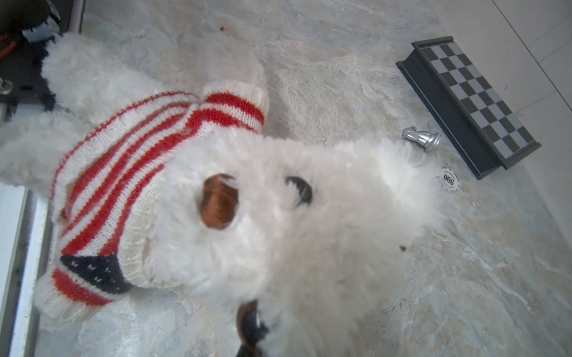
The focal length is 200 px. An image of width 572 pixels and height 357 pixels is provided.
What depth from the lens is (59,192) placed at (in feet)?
0.427

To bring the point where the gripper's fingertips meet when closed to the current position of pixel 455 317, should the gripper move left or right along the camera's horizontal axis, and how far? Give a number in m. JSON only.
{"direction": "right", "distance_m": 0.224}

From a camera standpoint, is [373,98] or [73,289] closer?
[73,289]

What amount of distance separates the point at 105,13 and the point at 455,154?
1.863 feet

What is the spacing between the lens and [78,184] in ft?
0.417

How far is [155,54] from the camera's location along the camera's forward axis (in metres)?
0.270

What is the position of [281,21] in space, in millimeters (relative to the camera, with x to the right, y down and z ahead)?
(10, -281, 353)

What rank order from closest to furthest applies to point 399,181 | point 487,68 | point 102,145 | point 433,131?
point 399,181 < point 102,145 < point 433,131 < point 487,68

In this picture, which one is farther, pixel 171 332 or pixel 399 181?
pixel 171 332

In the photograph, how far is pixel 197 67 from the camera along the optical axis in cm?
27.9

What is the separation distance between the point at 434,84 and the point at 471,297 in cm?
32.1

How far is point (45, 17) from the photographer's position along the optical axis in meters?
0.227

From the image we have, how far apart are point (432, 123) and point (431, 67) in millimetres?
89

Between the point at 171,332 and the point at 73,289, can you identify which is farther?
the point at 171,332

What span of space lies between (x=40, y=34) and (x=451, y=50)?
2.034 feet

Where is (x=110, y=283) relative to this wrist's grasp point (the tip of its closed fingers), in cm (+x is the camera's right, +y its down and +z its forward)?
(-10.1, 0.2, 3.0)

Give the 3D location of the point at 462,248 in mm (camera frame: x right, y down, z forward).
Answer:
(265, 74, 284)

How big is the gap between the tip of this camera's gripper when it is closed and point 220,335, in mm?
128

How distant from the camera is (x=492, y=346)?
0.246 m

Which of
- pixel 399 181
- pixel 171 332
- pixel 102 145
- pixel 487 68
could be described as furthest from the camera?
pixel 487 68

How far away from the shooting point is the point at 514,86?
409mm

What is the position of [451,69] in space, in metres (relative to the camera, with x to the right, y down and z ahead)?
(0.315, -0.207, 0.360)

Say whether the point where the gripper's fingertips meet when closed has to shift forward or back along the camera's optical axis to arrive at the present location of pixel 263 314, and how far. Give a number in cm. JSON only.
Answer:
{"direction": "back", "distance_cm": 4.1}

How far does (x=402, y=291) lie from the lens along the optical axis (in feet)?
0.793

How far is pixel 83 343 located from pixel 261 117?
0.223 meters

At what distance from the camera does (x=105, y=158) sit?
127 mm

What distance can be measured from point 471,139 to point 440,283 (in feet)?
0.768
